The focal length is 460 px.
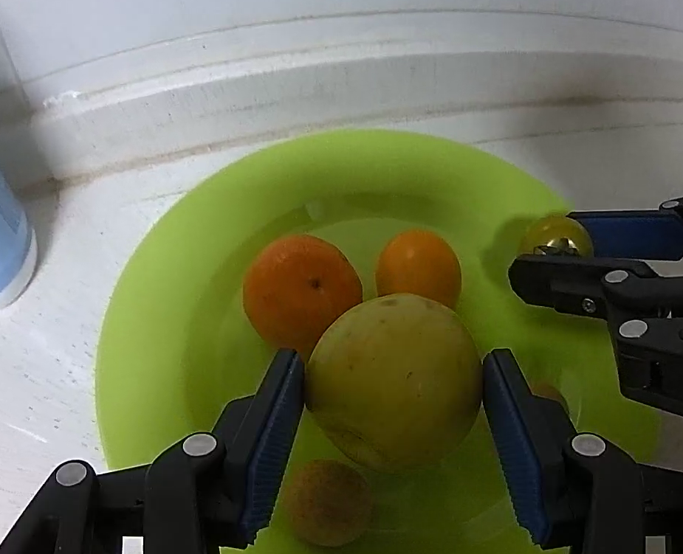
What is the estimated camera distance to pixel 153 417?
0.477 ft

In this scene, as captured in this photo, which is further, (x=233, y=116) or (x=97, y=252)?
(x=233, y=116)

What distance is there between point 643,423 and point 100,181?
0.933ft

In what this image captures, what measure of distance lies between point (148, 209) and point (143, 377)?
97 millimetres

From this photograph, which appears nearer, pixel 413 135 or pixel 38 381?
pixel 38 381

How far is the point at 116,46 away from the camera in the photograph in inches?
7.20

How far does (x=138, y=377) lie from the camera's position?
15.1 cm

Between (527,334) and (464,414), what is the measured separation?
0.084 metres

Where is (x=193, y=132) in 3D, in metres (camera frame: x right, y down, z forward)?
(-0.080, -0.075, 0.224)

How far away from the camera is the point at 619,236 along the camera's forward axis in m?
0.144

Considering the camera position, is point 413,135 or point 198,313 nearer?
point 198,313

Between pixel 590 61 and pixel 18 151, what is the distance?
1.156 ft

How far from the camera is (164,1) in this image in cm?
17.1

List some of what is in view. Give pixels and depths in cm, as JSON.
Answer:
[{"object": "yellow-green apple", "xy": [393, 381], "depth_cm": 10.1}, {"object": "small tan fruit", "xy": [325, 502], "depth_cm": 12.2}, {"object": "green plate", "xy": [139, 302], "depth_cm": 16.6}]

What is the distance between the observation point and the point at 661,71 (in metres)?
0.257

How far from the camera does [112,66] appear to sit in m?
0.190

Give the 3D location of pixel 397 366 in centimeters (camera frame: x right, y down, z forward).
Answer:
(1.2, 2.1, 10.2)

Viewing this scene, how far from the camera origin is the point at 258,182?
0.198 m
